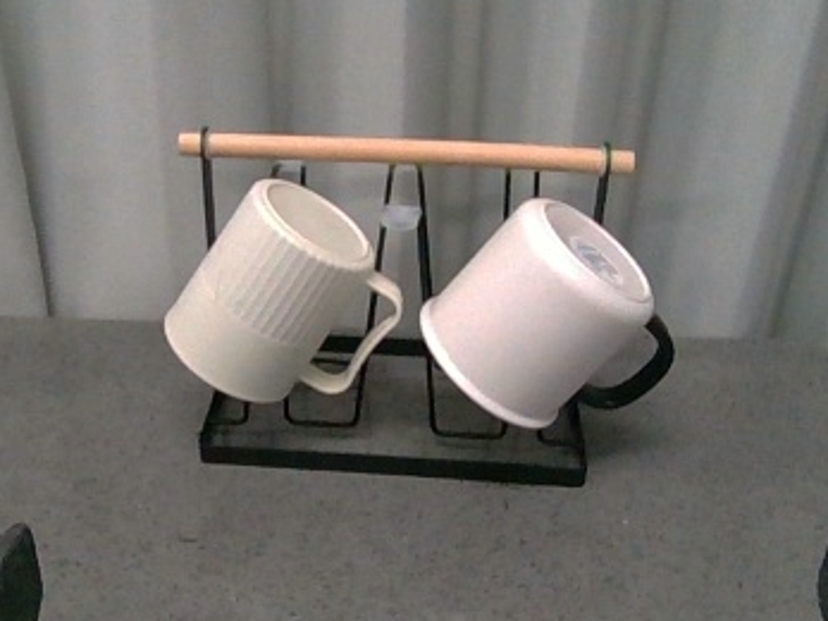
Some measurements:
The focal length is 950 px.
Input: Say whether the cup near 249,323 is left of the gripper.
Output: yes
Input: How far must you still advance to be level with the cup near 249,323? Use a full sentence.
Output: In the pointing direction, the distance still to close between the jaws and the cup near 249,323 is 0.350m.
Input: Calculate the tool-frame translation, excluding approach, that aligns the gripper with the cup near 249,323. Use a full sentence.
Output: The alignment correction needed for the cup near 249,323 in the gripper frame is 0.053m to the left and 0.169m down.
